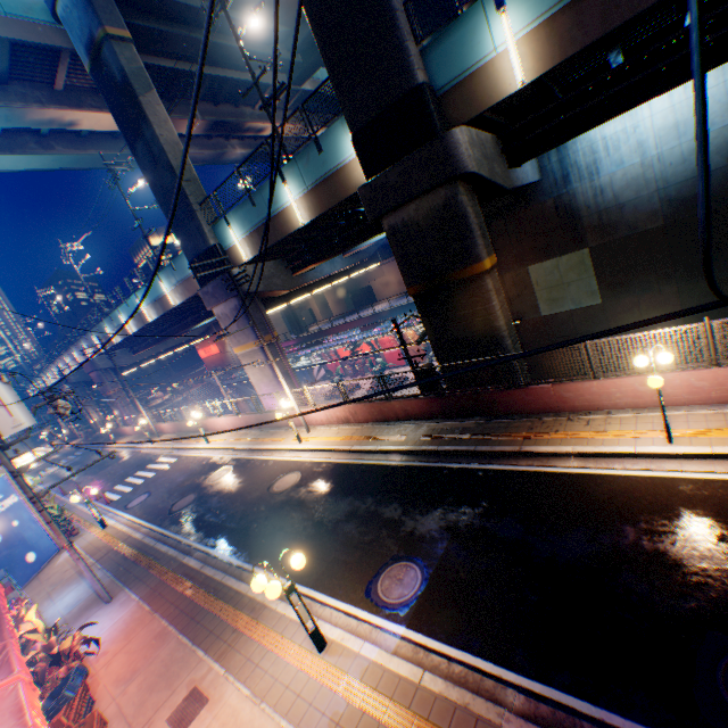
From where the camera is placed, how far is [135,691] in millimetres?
8148

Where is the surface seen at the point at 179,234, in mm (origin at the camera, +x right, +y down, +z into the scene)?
(-10966, -7659, 21594)

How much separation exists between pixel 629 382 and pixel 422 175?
29.2 ft

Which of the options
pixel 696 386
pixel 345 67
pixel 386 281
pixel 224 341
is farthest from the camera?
pixel 386 281

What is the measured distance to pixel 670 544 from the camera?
21.9 ft

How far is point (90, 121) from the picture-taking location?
2545 centimetres

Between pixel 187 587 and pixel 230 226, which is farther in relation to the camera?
pixel 230 226

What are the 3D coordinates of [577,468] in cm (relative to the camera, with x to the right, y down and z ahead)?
(547, 267, 933)

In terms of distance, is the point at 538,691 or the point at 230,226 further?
the point at 230,226

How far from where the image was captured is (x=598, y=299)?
19281mm

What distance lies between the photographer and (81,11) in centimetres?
1802

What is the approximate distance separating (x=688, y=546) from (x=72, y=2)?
104 ft

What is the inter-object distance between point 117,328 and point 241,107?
24.1 meters

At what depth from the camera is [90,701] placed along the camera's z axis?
819cm

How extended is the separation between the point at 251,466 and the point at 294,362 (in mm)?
35320

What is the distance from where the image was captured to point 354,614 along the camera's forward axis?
7.96m

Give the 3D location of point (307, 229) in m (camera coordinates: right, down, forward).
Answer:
(-3.00, -7.19, 19.42)

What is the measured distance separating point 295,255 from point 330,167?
8.50m

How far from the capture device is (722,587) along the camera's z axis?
5.74 meters

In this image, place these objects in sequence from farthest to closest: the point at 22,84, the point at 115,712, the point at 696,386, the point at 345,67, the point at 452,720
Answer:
the point at 22,84 → the point at 345,67 → the point at 696,386 → the point at 115,712 → the point at 452,720

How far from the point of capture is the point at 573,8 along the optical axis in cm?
916

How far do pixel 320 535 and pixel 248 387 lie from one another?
4614 centimetres

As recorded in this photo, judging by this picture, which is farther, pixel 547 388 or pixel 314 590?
pixel 547 388
